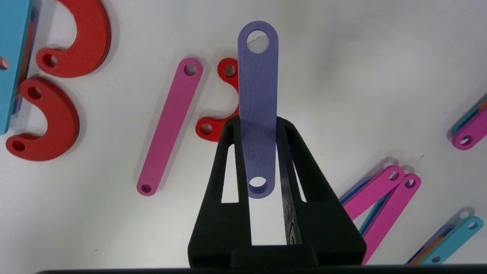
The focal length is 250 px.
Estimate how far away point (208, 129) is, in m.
0.208
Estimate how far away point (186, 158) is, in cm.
21.7
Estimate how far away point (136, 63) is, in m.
0.187
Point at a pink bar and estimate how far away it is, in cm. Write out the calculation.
Pixel: (185, 81)
Opposite edges: (158, 122), (179, 130)
Span in pixels = √((179 - 158)² + (130 - 122)²) = 22 px
Real span ≈ 1.8 cm
Distance from the camera = focal length · real span / span in pixels = 250 · 1.8 / 22 = 20.5 cm
